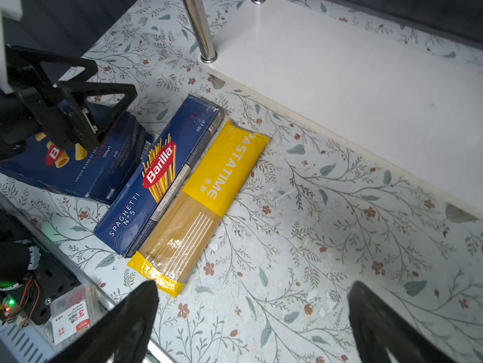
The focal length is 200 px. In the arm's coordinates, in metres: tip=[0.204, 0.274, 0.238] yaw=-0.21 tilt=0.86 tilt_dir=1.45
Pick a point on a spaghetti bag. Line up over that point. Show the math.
Spaghetti bag: pixel (165, 259)
Where the gripper would land: (265, 273)
Error right in the picture ≈ -0.145 m
Error up in the picture ≈ 0.019 m
Picture right, in the arm's axes = (cos(yaw), sin(yaw)) = (cos(-0.21), sin(-0.21)) = (0.978, -0.208)
Picture up, in the arm's axes = (-sin(yaw), cos(yaw)) = (0.208, 0.978)
Move = error right × picture right + error up × picture up = -0.145 × (0.978, -0.208) + 0.019 × (0.208, 0.978) = (-0.138, 0.049) m
New position = tip + move = (0.204, 0.274) + (-0.138, 0.049) = (0.066, 0.323) m
Distance to move = √((-0.138)² + 0.049²) = 0.146 m
Lined up before the move (within 0.02 m)? 0.146 ≥ 0.02, so no
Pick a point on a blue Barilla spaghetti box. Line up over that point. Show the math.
Blue Barilla spaghetti box: pixel (129, 221)
Where the gripper would land: (265, 273)
Error right in the picture ≈ -0.204 m
Error up in the picture ≈ 0.070 m
Picture right, in the arm's axes = (cos(yaw), sin(yaw)) = (cos(-0.21), sin(-0.21)) = (0.978, -0.208)
Picture up, in the arm's axes = (-sin(yaw), cos(yaw)) = (0.208, 0.978)
Move = error right × picture right + error up × picture up = -0.204 × (0.978, -0.208) + 0.070 × (0.208, 0.978) = (-0.185, 0.111) m
New position = tip + move = (0.204, 0.274) + (-0.185, 0.111) = (0.019, 0.385) m
Distance to move = √((-0.185)² + 0.111²) = 0.216 m
Lined up before the move (within 0.02 m)? 0.216 ≥ 0.02, so no
